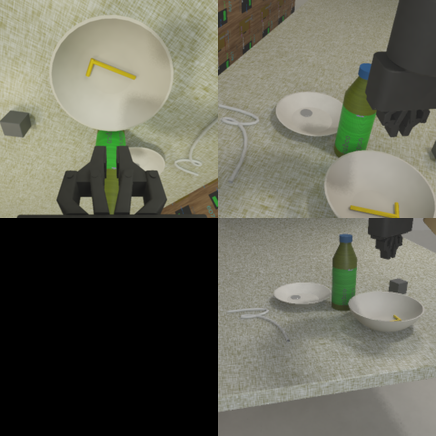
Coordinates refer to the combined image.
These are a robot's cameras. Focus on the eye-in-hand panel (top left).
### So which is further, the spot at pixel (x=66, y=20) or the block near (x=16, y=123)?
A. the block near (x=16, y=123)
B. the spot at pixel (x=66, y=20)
A

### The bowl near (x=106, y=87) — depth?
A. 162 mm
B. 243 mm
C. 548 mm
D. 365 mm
B

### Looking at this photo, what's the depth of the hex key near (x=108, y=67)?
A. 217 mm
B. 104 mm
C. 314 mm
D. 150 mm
A

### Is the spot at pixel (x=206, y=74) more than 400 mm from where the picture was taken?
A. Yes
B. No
B

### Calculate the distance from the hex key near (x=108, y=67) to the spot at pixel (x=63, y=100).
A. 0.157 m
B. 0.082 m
B

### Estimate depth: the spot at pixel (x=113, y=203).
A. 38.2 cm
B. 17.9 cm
B

